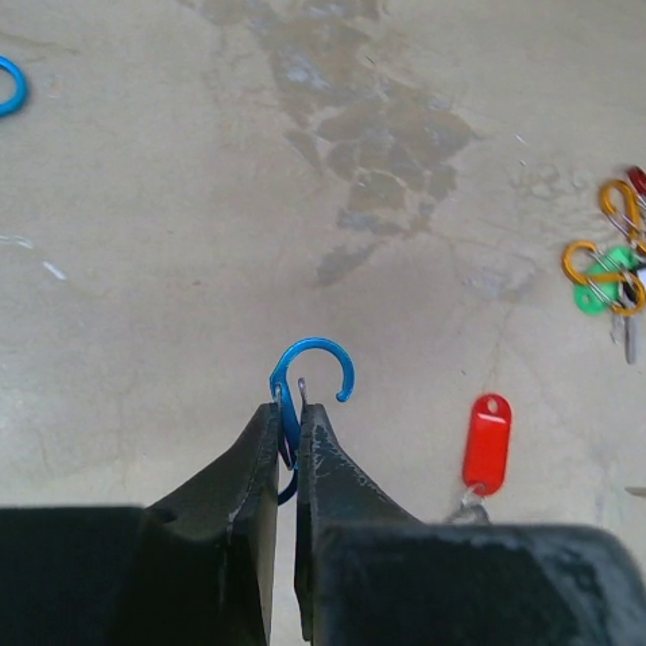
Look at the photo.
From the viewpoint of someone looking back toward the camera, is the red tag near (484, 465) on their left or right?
Left.

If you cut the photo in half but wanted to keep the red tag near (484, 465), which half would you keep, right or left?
Right.

